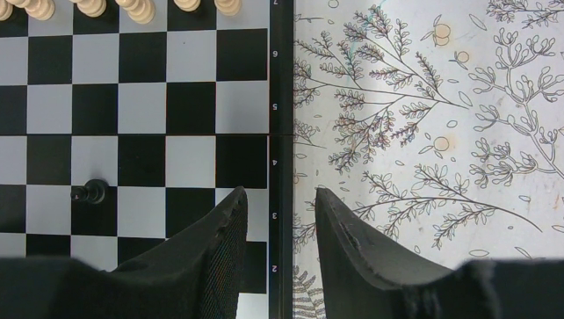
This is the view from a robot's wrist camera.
[request] What distance separates the spot at 527,181 from the camera (mm)? Return JSON.
[reply] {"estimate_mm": 227}
[request] Range to the spot at 398,22 (mm)? Return JSON.
[reply] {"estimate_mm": 234}
[request] Would the spot at 449,35 be more than 400 millimetres from the camera in this shot? Return JSON.
[reply] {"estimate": false}
[request] Please report the distance between the lens and the spot at 197,48. (Unit: mm) Return JSON.
[reply] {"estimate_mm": 232}
[request] Estimate the distance between the camera and the spot at 533,64. (Unit: mm) Return JSON.
[reply] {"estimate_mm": 226}
[request] Looking at this photo, what's the depth of the spot at 33,12 (mm)? Return JSON.
[reply] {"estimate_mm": 234}
